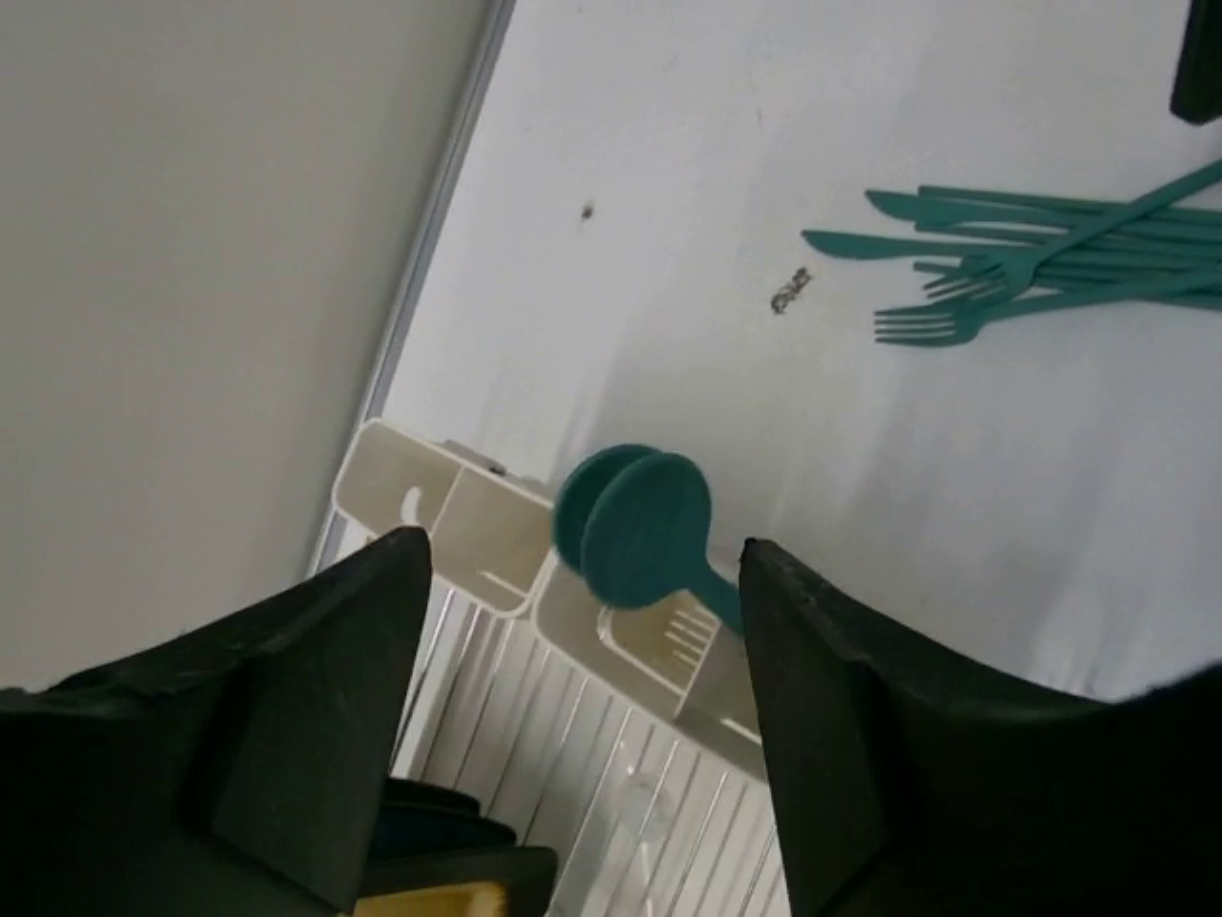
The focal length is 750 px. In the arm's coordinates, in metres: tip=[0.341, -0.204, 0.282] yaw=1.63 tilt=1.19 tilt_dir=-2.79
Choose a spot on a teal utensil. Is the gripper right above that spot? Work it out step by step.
Teal utensil: pixel (646, 530)
Where the gripper would land: (925, 595)
Gap right in the image ≈ -0.023 m
Gap up in the image ≈ 0.011 m
Image right, in the arm's axes = (cos(yaw), sin(yaw)) = (cos(1.63), sin(1.63)) = (-0.059, 0.998)
Image up, in the arm's axes = (-sin(yaw), cos(yaw)) = (-0.998, -0.059)
Move = gap right · image right + gap up · image up = -0.023 · (-0.059, 0.998) + 0.011 · (-0.998, -0.059) = (-0.010, -0.024) m
Target = tip + move = (0.341, -0.204) + (-0.010, -0.024) = (0.331, -0.228) m
Distance to move = √((-0.010)² + (-0.024)²) = 0.026 m
Lined up (within 0.02 m)? 0.026 ≥ 0.02, so no
